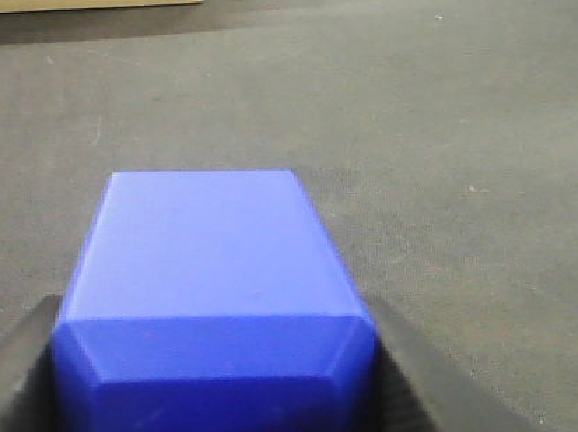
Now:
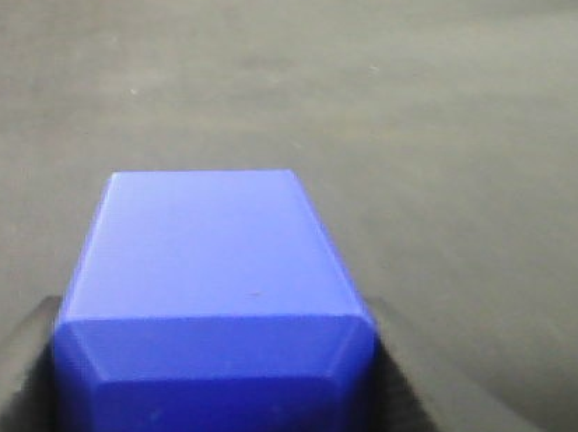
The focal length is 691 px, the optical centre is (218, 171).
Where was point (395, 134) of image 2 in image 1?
[542, 332]
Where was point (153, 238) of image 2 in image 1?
moved
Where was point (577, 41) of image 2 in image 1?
out of view
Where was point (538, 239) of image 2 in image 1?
out of view
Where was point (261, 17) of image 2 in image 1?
[292, 93]
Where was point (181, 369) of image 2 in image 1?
moved
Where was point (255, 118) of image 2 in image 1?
hidden
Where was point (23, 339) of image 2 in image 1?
on the gripper
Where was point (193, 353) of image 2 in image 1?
moved
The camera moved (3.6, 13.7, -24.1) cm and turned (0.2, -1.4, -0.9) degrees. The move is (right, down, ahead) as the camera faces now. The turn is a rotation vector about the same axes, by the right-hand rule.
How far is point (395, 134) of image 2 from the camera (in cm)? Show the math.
In image 1: (542, 332)
Lens distortion: small
Corrected for the turn = (542, 332) rotated by (-0.2, 1.4, 0.9) degrees = (560, 342)
Shift in y = 342 - 134 = 208 px
Pixels from centre = 342 - 171 = 171 px
Depth = (focal length * move down - pixels from centre * move ahead) / shift = (691 * 13.7 - 171 * (-24.1)) / 208 = (9466.7 - (-4121.1)) / 208 = 13587.8 / 208 = 65.3 cm
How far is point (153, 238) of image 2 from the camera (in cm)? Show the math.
In image 1: it moved, so can't triangulate
Estimated depth ~ 12.9 cm
